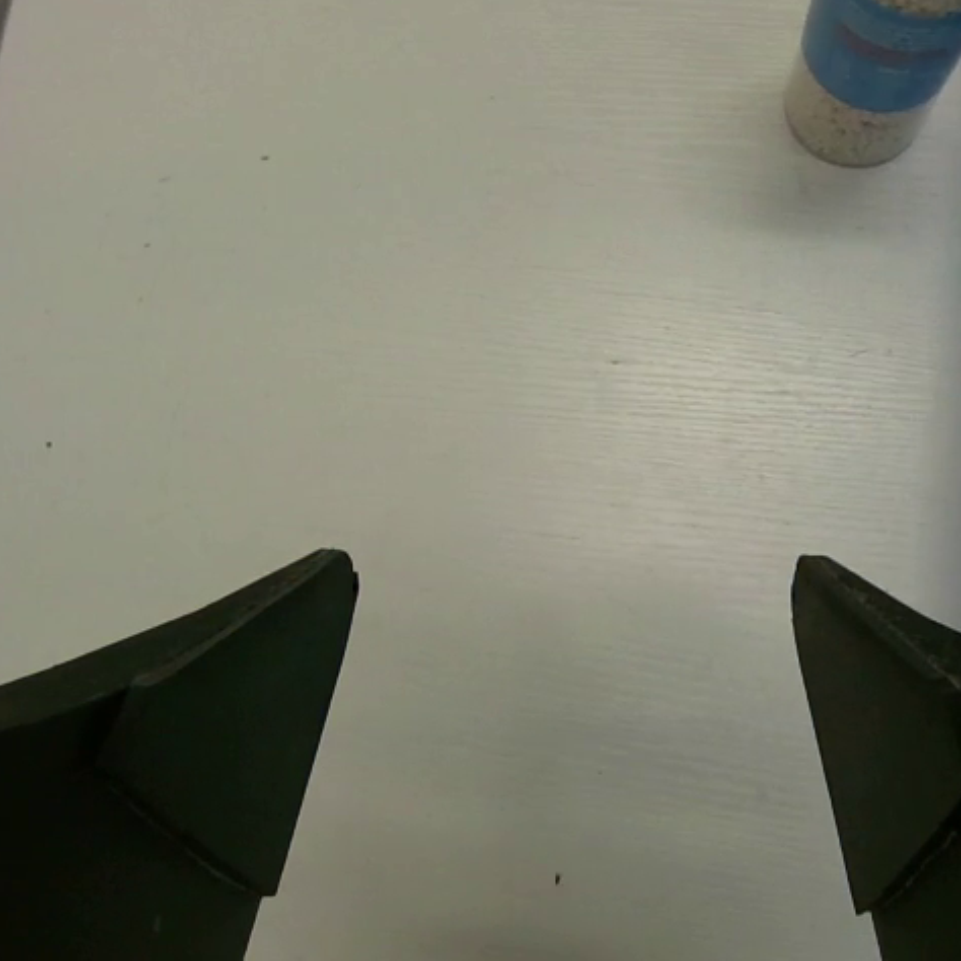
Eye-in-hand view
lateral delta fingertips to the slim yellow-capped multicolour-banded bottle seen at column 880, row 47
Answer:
3.9 inches to the right
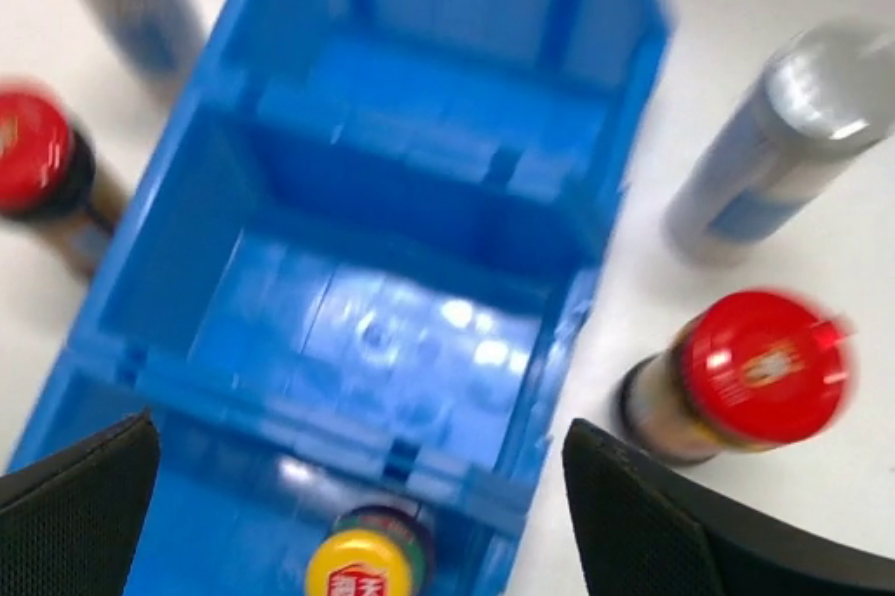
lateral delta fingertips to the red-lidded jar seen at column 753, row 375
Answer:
6.1 inches to the right
